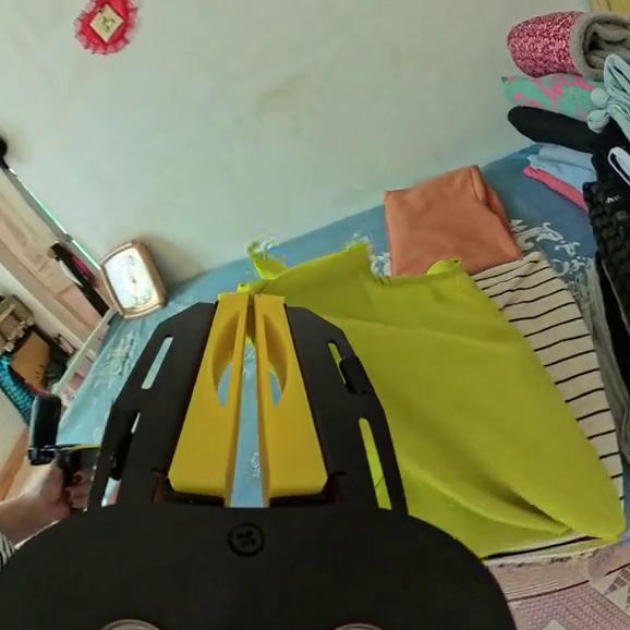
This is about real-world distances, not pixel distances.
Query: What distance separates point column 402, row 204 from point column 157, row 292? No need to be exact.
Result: About 1.21 m
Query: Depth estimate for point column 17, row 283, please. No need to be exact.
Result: About 1.83 m
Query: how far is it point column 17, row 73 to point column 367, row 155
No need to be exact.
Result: About 1.66 m
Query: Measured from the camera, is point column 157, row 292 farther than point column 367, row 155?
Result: Yes
